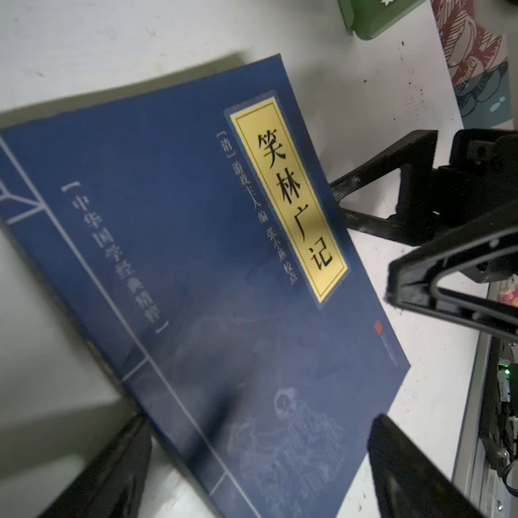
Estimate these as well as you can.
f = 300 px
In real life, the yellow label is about 8.9 centimeters long.
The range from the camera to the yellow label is 13.1 centimeters.
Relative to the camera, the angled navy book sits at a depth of 9.8 centimeters.
